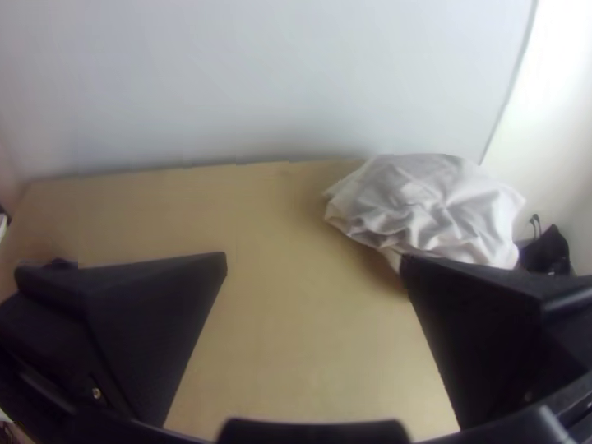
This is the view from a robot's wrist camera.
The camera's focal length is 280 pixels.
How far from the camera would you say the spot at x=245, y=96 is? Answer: It's roughly 59.8 centimeters from the lens.
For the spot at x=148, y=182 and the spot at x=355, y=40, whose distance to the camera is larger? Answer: It would be the spot at x=148, y=182.
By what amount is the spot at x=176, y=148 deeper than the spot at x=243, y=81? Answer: Estimated 14.0 centimeters.
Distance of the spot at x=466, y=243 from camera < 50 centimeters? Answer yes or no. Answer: yes
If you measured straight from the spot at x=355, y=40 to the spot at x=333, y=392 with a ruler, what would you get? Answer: Approximately 63.5 centimeters.
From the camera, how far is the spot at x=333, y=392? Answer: Roughly 33.6 centimeters.
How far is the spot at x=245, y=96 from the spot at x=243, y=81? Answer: approx 3.9 centimeters
